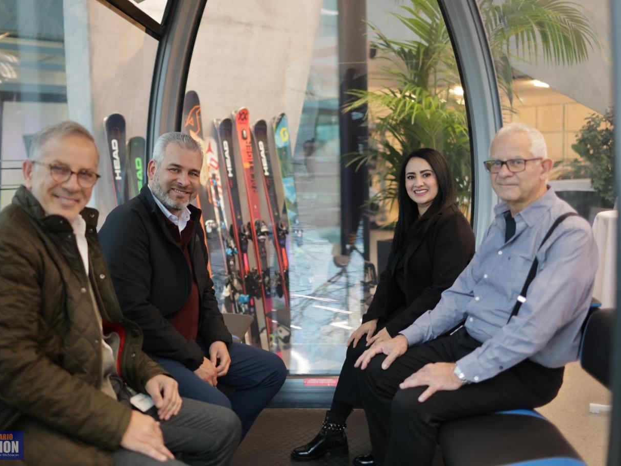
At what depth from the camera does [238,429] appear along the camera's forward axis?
1.83 metres

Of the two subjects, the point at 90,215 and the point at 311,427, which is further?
the point at 311,427

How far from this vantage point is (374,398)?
217 centimetres

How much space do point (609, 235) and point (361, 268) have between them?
4.72ft

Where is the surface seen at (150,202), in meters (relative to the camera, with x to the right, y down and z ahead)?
(-0.62, -0.12, 2.18)

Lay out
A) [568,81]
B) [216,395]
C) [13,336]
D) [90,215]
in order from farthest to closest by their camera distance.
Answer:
[568,81]
[216,395]
[90,215]
[13,336]

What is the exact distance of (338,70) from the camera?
11.7 ft

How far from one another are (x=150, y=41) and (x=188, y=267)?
1.87 metres

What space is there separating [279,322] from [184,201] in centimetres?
182

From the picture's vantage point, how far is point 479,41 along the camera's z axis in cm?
328

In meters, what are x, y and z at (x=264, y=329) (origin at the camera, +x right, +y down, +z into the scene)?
(-0.32, 0.67, 3.89)

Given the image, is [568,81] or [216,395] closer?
[216,395]

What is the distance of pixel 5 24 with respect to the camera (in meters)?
2.24

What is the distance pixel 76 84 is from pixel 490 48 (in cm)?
235

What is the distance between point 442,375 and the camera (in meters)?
1.85

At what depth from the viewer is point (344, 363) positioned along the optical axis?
2557mm

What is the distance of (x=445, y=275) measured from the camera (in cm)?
243

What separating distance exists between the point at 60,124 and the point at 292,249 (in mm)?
2360

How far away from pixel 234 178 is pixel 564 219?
2424 millimetres

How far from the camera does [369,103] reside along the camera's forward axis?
11.7 feet

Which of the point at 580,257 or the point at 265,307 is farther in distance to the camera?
the point at 265,307

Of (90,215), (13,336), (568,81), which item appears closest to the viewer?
(13,336)

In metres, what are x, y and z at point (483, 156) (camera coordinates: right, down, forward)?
(1.02, -0.45, 3.33)
